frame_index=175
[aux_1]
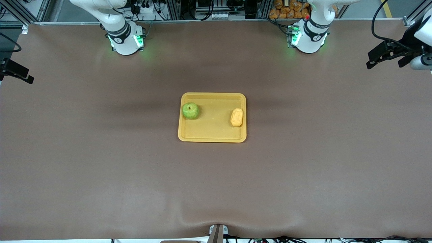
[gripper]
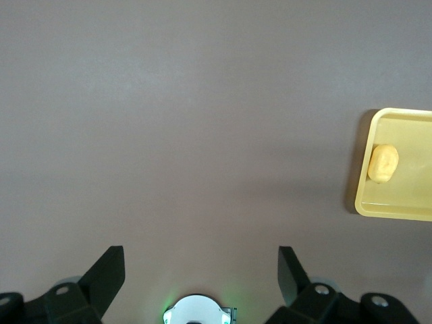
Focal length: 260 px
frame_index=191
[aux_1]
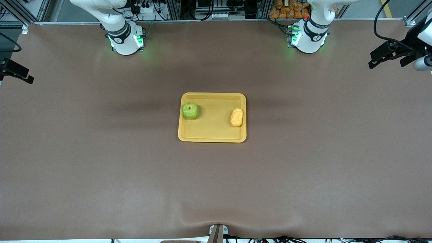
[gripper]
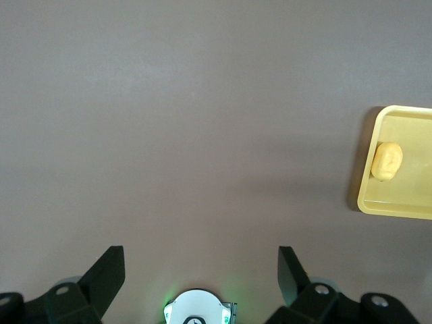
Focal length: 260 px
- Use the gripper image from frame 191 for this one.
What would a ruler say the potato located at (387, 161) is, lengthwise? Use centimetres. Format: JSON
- {"estimate_cm": 9.2}
